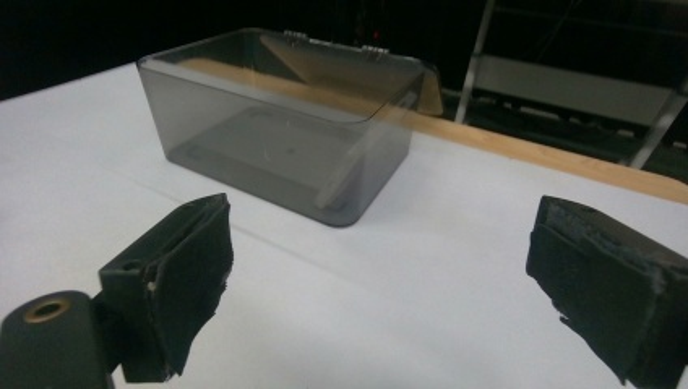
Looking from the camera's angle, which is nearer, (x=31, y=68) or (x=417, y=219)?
(x=417, y=219)

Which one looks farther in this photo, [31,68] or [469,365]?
[31,68]

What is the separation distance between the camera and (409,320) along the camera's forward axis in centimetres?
23.3

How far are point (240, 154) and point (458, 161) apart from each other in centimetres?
23.5

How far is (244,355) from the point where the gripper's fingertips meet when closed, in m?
0.148

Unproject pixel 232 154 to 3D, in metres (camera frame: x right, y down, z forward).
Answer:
(-0.096, -0.034, 0.308)

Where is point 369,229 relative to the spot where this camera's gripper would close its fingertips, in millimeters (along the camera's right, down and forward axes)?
(13, 23, 188)

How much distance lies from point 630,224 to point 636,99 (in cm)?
149.5

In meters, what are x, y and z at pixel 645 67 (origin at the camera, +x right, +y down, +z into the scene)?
(1.235, -0.520, 1.435)

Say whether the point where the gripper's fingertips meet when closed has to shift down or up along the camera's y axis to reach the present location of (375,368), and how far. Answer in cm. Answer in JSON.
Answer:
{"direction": "down", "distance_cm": 9.6}

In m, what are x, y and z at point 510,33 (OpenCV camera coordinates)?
(0.739, -0.713, 1.551)

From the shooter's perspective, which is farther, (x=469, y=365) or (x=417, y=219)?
(x=417, y=219)

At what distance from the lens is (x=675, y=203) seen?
0.355 metres

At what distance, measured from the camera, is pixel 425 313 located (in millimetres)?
237

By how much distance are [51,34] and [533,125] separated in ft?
6.663

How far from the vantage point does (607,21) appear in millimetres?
1433

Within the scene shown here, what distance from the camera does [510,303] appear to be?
0.811 ft

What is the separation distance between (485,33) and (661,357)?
170.2 cm

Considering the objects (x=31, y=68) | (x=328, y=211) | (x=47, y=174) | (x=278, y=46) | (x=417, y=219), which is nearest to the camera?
(x=328, y=211)

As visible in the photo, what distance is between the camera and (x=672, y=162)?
1.690m

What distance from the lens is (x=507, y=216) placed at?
32.3 centimetres

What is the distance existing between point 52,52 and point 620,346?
3.121 feet

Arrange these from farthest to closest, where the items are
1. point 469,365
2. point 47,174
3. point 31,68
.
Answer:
point 31,68 > point 47,174 > point 469,365

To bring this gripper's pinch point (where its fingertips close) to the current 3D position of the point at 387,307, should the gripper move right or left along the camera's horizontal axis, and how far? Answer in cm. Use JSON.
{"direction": "right", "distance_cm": 2.1}

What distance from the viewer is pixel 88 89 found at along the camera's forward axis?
0.499 metres

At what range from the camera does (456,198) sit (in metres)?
0.341

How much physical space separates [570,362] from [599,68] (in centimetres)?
171.9
